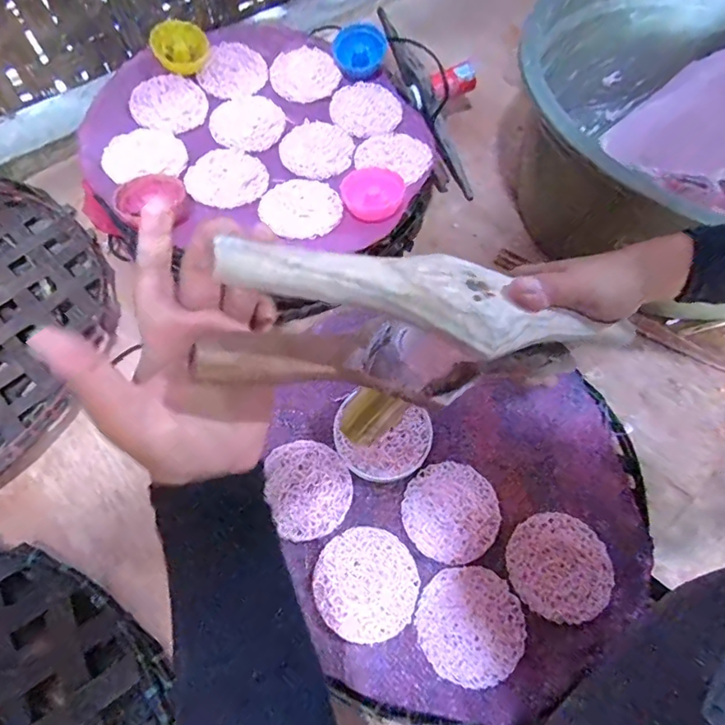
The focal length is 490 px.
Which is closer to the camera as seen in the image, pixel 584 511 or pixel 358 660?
pixel 358 660

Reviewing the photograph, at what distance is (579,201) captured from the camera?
493 millimetres

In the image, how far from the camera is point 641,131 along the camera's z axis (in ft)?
1.952

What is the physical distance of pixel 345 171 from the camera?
509mm

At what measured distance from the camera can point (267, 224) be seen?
46.2 cm

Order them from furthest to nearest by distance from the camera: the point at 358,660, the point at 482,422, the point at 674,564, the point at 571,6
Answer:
the point at 674,564 > the point at 571,6 > the point at 482,422 > the point at 358,660

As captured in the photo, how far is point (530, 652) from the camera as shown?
0.357 metres

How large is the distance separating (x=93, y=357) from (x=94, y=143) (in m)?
0.383

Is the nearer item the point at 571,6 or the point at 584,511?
the point at 584,511

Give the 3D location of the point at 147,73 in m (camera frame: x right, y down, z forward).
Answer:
(-0.234, -0.315, 0.532)

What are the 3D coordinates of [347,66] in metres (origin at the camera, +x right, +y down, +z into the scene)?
(-0.017, -0.340, 0.561)

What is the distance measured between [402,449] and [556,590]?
0.162 meters

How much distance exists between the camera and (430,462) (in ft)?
1.449

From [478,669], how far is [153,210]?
371 millimetres

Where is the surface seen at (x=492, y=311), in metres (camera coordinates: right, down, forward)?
(0.070, -0.027, 0.261)

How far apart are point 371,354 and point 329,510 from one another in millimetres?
184

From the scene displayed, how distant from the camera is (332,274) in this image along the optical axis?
0.730 ft

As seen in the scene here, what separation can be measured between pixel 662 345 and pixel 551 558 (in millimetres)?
260

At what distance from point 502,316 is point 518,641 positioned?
0.841ft

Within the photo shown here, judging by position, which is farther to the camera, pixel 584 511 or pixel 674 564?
pixel 674 564

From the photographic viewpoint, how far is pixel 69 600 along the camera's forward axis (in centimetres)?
36.2

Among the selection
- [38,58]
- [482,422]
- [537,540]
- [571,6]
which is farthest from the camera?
[38,58]

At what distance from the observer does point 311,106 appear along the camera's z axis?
0.548m
